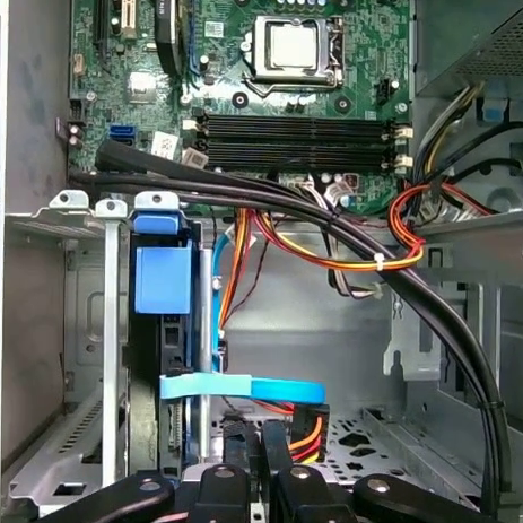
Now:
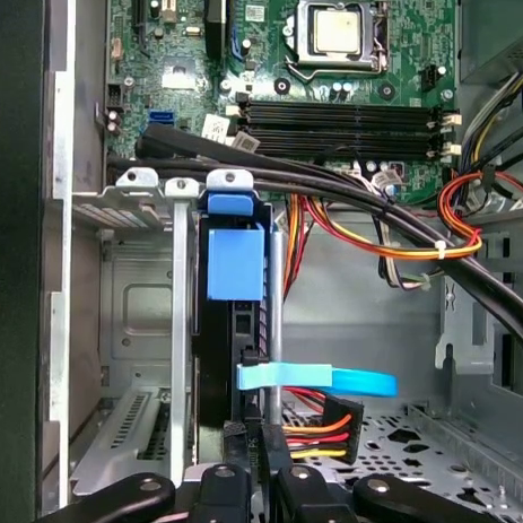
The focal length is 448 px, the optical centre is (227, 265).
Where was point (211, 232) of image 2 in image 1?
[139, 250]
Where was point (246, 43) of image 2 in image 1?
[204, 59]
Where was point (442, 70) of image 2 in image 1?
[395, 84]
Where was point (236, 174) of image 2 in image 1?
[162, 196]
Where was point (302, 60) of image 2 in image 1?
[259, 75]
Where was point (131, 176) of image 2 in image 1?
[63, 198]
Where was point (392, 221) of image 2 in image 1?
[337, 234]
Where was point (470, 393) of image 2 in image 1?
[422, 398]
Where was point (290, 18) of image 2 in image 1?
[248, 34]
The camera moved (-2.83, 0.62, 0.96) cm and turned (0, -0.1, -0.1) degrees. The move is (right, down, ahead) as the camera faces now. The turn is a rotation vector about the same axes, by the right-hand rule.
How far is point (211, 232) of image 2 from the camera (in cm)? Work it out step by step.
In image 1: (139, 250)
Lens distortion: small
Without the rotation = (139, 250) rotated by (0, 0.1, 0.1) degrees = (140, 250)
Parallax in x = 140 - 211 = -71 px
Pixels from centre = 140 - 227 = -87 px
Depth = (focal length * move right - pixels from centre * move ahead) / parallax = (448 * (-2.83) - (-87) * 0.96) / (-71) = (-1267.84 - (-83.52)) / (-71) = -1184.32 / (-71) = 16.7 cm
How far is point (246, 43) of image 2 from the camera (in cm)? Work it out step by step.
In image 1: (204, 59)
Lens distortion: small
Without the rotation = (204, 59) rotated by (0, 0.1, 0.1) degrees = (205, 59)
Parallax in x = 205 - 246 = -41 px
Pixels from centre = 205 - 227 = -22 px
Depth = (focal length * move right - pixels from centre * move ahead) / parallax = (448 * (-2.83) - (-22) * 0.96) / (-41) = (-1267.84 - (-21.12)) / (-41) = -1246.72 / (-41) = 30.4 cm
